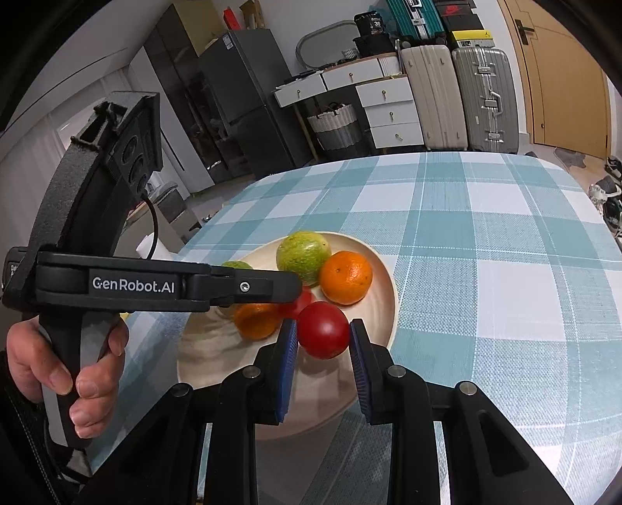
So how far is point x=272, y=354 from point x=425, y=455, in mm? 65 millimetres.
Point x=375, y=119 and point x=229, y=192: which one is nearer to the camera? Point x=375, y=119.
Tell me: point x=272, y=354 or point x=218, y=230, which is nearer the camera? Point x=272, y=354.
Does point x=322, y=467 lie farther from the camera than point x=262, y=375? Yes.
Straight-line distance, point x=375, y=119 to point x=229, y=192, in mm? 1629 millimetres.
